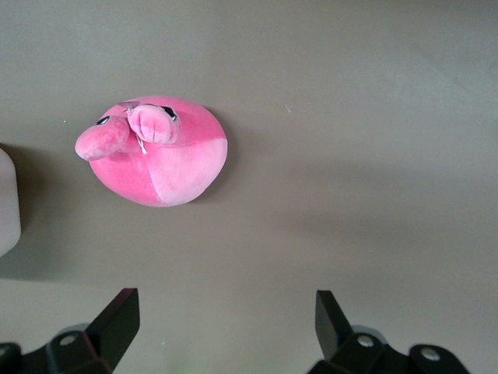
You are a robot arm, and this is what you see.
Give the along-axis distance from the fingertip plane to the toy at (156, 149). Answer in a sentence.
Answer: The fingertips would draw level with the toy at (156, 149) after a forward move of 7.8in.
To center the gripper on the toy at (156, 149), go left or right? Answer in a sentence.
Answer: Aligning the TCP with the toy at (156, 149) requires a shift to the left.
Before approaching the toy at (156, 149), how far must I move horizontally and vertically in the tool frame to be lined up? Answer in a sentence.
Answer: The alignment correction needed for the toy at (156, 149) in the gripper's frame is 3.8in to the left and 3.2in up.
